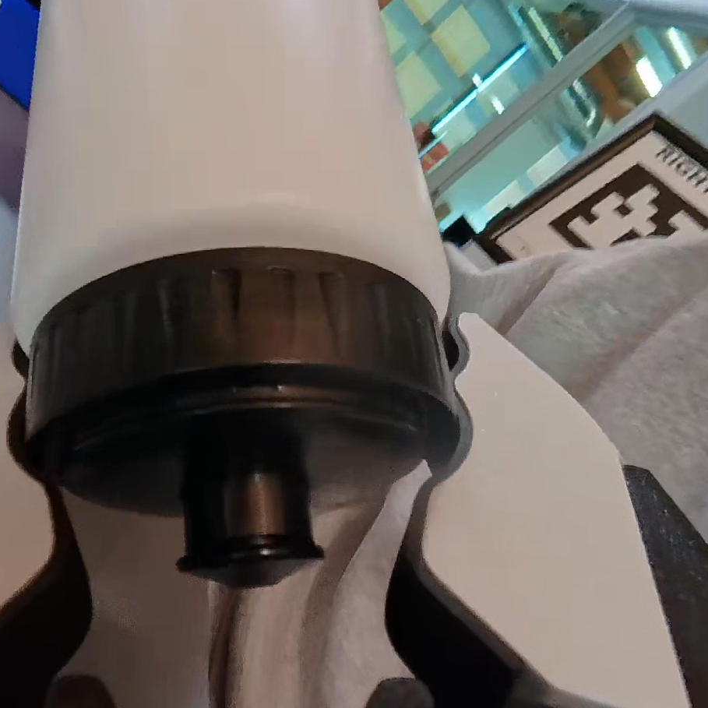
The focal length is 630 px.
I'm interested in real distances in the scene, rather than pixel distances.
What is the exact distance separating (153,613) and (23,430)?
0.512 feet

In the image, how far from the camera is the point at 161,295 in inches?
3.03

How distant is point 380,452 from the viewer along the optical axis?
91 mm

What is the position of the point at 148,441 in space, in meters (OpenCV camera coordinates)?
(-0.027, 0.011, 0.077)

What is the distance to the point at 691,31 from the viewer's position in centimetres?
359.0

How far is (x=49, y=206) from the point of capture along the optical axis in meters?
0.087

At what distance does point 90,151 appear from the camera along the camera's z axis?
88mm

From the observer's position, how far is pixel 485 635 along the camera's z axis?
2.68 inches

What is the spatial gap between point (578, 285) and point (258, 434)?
14.47 inches

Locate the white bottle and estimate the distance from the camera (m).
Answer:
[213,65], 0.092 m

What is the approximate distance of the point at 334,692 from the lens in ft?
0.871

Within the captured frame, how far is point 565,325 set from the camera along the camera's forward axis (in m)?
0.406

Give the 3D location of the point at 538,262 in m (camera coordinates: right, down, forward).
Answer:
(0.120, -0.062, 0.455)
